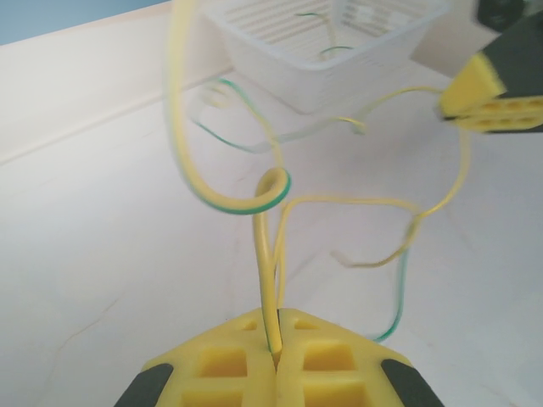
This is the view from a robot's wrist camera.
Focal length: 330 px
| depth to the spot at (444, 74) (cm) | 64.8 |
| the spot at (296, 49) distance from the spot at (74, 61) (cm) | 39.1 |
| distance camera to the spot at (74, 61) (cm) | 46.0 |
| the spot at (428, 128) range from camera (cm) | 50.5 |
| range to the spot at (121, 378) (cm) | 28.1 |
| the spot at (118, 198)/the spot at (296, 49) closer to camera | spot at (118, 198) |
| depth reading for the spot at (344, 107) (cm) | 53.7 |
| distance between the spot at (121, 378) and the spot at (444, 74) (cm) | 71.6 |
